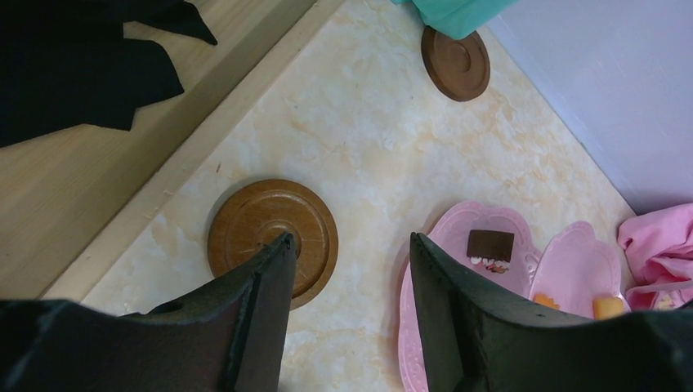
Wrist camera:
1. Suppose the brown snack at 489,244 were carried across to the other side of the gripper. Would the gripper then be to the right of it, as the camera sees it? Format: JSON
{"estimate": "yes"}
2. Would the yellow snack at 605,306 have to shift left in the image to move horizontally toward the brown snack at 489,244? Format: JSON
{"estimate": "yes"}
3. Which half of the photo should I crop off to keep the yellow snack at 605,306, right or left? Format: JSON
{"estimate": "left"}
